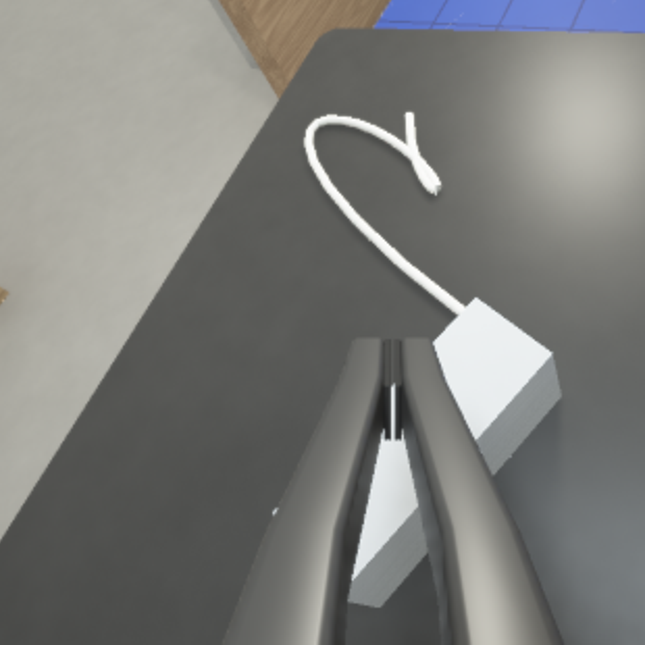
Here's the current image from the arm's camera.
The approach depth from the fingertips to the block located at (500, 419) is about 5.8 centimeters.
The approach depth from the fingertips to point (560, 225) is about 17.4 centimeters.
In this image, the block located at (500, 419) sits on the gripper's right.
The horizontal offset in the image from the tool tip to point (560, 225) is 9.2 centimeters right.
